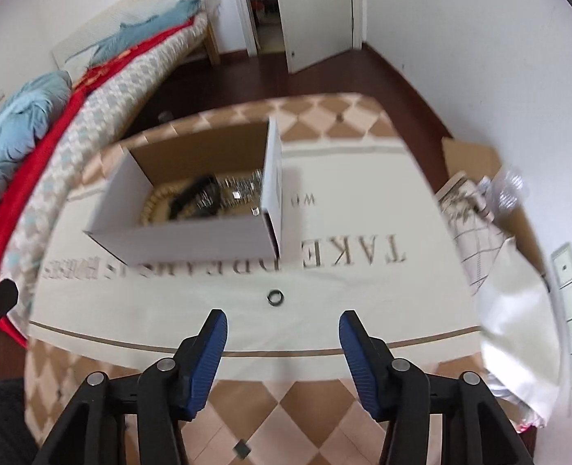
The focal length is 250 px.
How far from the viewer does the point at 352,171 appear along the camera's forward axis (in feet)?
0.910

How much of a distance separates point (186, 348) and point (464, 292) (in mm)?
233

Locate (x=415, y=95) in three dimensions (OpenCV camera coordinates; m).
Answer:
(0.694, -0.753, 1.091)

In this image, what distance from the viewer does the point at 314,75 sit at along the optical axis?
1.357 m

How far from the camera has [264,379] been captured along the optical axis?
0.174m

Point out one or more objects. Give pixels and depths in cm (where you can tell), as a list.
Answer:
- box (185, 235): 19.0 cm
- ring (275, 297)

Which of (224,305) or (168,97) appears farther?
(168,97)

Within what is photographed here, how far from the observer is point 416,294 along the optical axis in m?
0.196

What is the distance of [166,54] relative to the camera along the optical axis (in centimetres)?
82.5

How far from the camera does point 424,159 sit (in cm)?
90.5

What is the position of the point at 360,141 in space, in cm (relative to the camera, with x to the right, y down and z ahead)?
(9.7, -12.0, 30.6)

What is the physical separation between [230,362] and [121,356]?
0.119 meters

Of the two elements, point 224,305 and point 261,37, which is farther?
point 261,37

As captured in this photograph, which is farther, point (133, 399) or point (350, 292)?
point (350, 292)

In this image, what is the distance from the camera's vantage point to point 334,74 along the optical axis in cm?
136.2

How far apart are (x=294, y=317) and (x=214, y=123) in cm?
31.8

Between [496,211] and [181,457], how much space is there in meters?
0.833

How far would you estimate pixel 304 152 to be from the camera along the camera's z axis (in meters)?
0.302
